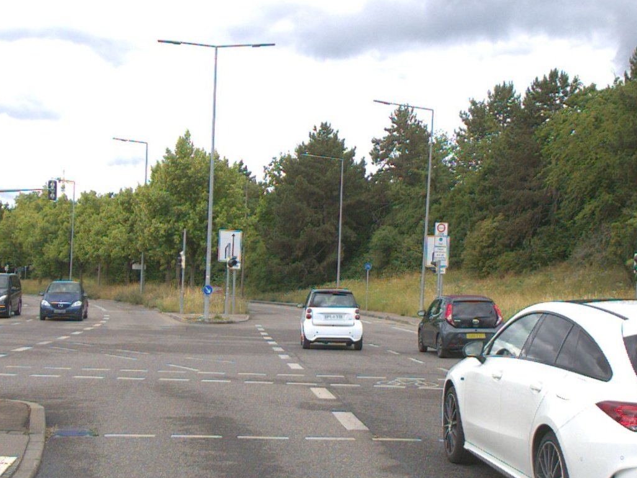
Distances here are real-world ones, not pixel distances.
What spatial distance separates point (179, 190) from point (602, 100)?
27262 mm

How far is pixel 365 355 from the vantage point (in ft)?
78.6

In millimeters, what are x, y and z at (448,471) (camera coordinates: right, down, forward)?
(1089, 1856, 8410)

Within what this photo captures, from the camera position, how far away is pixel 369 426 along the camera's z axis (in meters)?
11.0

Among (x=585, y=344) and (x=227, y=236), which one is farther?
(x=227, y=236)

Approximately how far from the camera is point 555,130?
68.7m

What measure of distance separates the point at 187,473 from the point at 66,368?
33.9 ft

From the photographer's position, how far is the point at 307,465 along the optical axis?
336 inches

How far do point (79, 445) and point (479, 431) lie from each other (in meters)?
3.76

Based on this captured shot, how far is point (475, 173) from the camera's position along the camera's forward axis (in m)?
78.8

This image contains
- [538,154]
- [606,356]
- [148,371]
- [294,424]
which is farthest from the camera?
[538,154]

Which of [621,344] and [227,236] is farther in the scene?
[227,236]

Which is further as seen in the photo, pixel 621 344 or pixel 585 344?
pixel 585 344

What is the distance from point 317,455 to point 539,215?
6452 centimetres

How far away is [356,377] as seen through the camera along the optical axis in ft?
57.4

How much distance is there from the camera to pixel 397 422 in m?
11.4

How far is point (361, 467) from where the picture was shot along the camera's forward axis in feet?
28.1

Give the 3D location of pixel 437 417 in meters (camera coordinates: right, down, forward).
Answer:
(1.41, 2.02, 11.90)

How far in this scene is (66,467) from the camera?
8209 millimetres

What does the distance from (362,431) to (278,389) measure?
439 cm

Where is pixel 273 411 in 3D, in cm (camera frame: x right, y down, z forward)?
(-54, 199, 1206)

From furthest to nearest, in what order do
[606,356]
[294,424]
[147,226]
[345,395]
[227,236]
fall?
1. [147,226]
2. [227,236]
3. [345,395]
4. [294,424]
5. [606,356]

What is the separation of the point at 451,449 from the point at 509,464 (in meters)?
2.09
